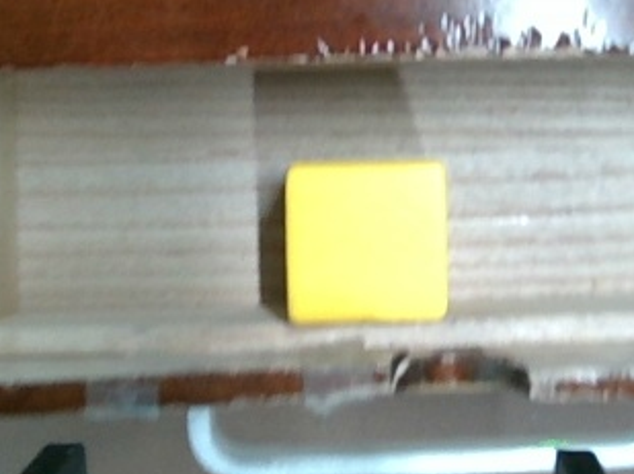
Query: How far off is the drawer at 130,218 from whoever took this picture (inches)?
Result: 11.3 in
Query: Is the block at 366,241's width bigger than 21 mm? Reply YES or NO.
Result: YES
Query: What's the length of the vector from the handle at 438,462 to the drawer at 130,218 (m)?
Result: 0.143 m
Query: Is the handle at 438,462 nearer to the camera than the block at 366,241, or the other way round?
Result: The block
